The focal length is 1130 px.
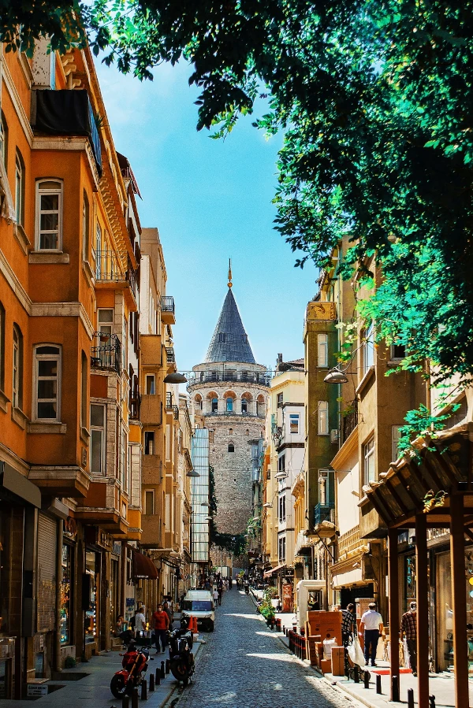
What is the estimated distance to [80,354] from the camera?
1959cm

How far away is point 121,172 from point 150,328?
12961mm

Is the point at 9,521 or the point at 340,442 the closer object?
the point at 9,521

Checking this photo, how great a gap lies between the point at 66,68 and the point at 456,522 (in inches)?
623

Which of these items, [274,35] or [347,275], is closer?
[274,35]

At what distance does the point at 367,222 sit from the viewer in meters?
10.6

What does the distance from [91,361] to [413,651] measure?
10.5 m

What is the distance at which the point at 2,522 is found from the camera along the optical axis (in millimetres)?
18078

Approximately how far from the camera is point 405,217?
10828 mm

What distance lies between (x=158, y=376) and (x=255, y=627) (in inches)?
505

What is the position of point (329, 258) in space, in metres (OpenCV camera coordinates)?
(0.99, -1.01, 11.97)

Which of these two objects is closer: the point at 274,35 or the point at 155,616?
the point at 274,35

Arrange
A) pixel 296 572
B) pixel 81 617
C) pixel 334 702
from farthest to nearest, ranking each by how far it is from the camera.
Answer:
pixel 296 572
pixel 81 617
pixel 334 702

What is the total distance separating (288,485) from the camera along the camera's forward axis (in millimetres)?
74250

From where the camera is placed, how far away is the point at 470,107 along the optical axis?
954cm

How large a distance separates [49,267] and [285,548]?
58614 mm

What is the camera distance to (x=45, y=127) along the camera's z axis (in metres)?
19.6

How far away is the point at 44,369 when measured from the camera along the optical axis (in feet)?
62.8

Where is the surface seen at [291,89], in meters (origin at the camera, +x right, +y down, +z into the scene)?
(0.50, -2.42, 10.32)

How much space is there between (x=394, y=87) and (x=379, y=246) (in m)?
1.52

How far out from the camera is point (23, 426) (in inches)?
721

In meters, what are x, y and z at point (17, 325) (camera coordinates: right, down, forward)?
(-3.52, -0.46, 18.19)

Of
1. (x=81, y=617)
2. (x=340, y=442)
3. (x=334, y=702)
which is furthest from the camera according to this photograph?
(x=340, y=442)
